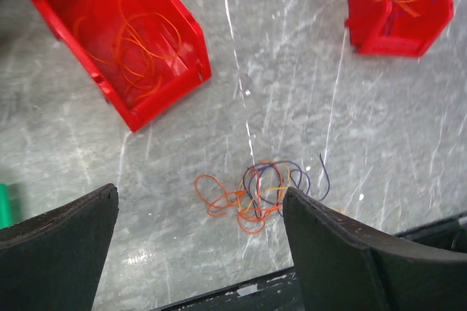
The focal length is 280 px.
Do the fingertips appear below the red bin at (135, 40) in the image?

yes

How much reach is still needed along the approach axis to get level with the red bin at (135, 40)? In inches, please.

9.8

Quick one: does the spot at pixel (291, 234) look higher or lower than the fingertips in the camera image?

lower

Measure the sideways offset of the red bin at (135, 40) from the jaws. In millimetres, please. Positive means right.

-92

